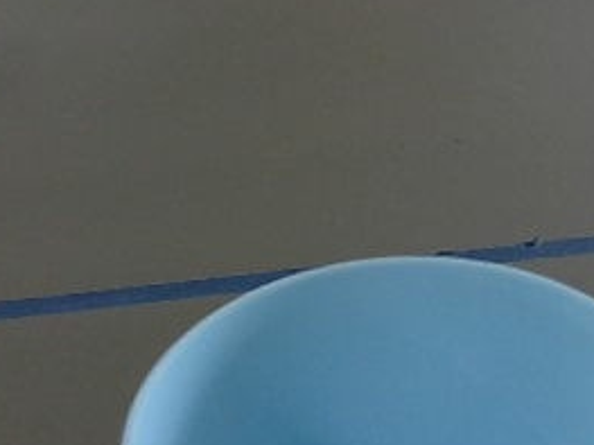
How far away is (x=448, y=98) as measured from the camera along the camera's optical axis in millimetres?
435

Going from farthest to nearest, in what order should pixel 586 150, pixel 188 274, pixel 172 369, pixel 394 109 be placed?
pixel 394 109
pixel 586 150
pixel 188 274
pixel 172 369

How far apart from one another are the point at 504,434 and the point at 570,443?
0.012 meters

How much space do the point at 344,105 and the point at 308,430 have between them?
27.6 cm

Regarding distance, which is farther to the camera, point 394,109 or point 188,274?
point 394,109

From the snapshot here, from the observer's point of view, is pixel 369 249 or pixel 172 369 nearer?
pixel 172 369

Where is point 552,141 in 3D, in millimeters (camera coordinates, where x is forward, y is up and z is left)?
(393, 31, -97)

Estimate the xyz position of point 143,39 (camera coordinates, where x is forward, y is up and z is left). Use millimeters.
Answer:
(520, 87, 73)

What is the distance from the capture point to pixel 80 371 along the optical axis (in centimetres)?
29.6

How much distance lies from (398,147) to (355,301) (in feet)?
0.768

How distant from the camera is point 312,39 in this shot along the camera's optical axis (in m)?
0.505

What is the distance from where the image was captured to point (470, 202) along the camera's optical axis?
14.14 inches

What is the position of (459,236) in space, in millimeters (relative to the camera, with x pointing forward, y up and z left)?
(340, -4, -53)

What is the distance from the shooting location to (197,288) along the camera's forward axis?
0.327 m

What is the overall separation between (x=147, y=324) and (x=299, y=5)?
0.913 feet

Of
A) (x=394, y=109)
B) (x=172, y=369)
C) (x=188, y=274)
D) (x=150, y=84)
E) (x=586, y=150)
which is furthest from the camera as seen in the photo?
(x=150, y=84)

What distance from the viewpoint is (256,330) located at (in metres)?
0.165

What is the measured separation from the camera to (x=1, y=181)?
0.400 meters

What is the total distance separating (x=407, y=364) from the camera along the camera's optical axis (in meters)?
0.175

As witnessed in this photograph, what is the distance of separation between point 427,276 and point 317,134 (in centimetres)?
24.8

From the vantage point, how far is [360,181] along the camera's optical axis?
0.378 m

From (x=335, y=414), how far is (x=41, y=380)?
0.462 feet
